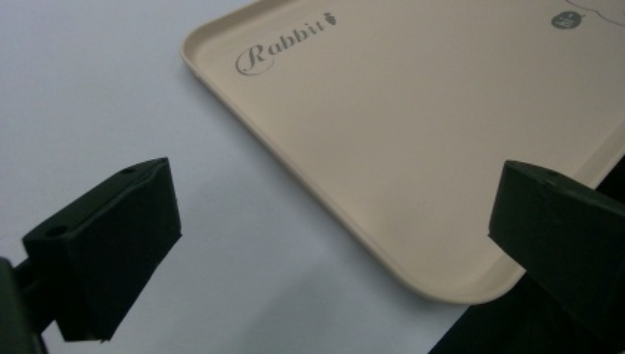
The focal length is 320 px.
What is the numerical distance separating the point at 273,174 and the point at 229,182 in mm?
26

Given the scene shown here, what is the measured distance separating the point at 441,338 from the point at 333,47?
0.21m

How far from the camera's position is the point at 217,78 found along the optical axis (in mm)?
232

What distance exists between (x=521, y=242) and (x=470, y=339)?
2.92 inches

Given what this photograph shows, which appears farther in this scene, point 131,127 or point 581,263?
point 131,127

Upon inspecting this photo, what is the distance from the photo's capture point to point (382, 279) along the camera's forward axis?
151mm

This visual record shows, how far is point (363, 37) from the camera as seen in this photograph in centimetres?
25.4

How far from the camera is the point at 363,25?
0.26 m

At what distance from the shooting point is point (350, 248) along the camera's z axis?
160mm

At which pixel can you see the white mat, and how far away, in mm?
[95,95], 230 mm

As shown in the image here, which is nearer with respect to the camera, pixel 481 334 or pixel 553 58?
pixel 481 334

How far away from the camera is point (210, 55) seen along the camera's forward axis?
24.8 cm

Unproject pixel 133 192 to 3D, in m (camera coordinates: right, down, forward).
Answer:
(-0.040, 0.003, 0.072)

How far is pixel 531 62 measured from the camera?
23.2cm

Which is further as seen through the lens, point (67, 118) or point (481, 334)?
point (67, 118)

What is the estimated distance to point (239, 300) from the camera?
5.82 inches

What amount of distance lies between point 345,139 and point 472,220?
3.30 inches

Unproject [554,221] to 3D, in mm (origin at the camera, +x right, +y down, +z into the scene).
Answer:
(56, 10, 73)
